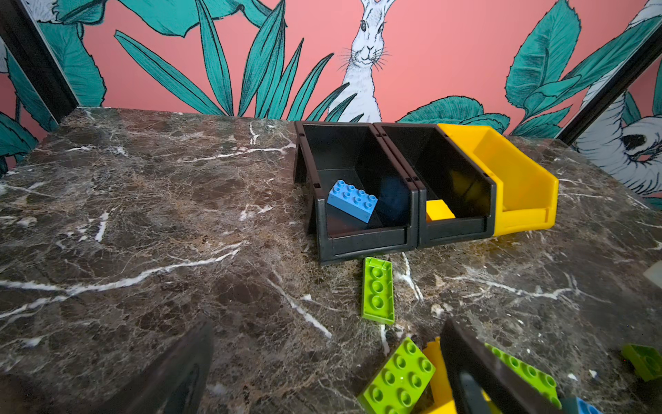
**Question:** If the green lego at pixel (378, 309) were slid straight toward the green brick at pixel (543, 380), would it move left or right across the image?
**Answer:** Right.

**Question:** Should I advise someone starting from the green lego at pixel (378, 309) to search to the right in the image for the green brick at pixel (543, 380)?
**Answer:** Yes.

